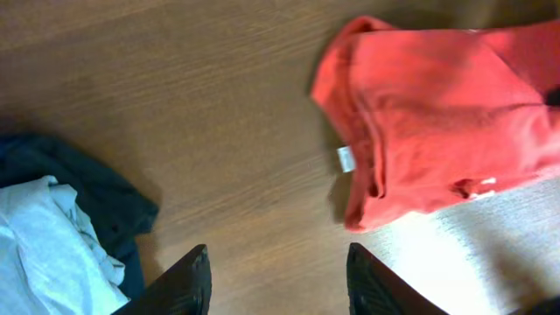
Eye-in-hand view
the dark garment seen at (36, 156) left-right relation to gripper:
left
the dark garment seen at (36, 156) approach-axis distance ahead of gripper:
17.6 cm
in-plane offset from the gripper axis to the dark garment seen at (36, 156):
left 23.9 cm and down 4.7 cm
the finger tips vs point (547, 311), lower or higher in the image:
higher
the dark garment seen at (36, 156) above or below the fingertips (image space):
above
